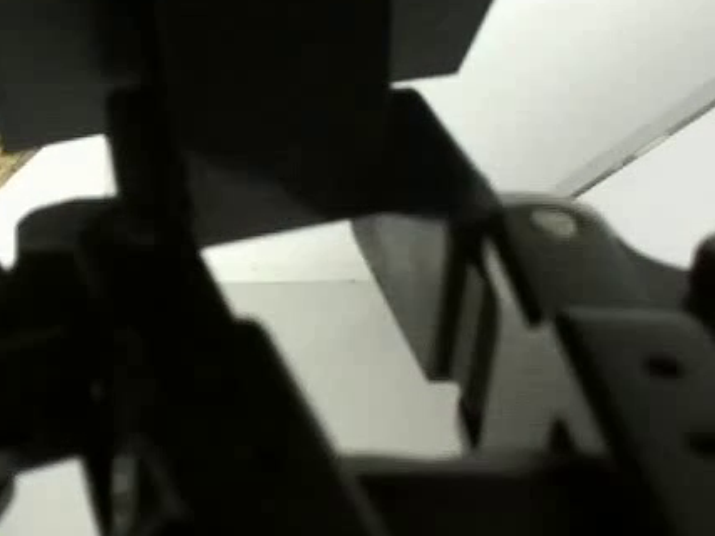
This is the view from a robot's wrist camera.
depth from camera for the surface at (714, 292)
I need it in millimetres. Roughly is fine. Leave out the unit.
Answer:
131
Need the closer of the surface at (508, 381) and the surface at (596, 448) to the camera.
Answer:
surface at (596, 448)
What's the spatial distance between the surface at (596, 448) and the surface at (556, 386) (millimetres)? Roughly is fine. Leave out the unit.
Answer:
10
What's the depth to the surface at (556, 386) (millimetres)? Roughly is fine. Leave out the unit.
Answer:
109
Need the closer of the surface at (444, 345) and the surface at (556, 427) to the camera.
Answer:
surface at (556, 427)
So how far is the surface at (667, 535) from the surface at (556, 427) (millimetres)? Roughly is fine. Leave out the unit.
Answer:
24
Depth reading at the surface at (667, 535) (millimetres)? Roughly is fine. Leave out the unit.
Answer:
87
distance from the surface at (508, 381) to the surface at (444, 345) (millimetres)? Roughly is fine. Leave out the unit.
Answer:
21
